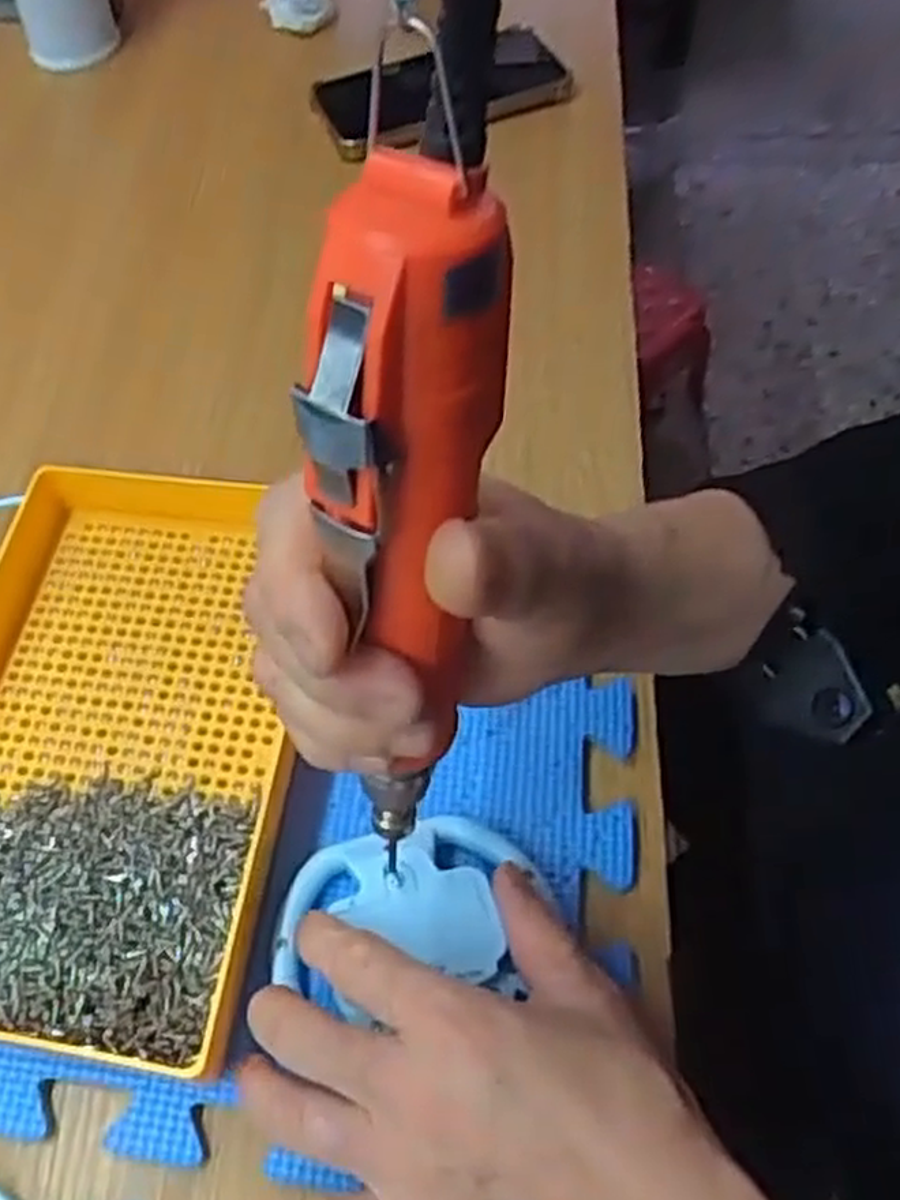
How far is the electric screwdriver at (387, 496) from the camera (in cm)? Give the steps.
Edge pixels: (481, 169), (382, 836)
Actual span across the view ~ 15.5 cm
Span in pixels = sqrt((481 - 382)**2 + (836 - 169)**2) = 674 px
Focal length ~ 1020 px
Depth = focal length * actual span / span in pixels = 1020 * 15.5 / 674 = 23.5 cm
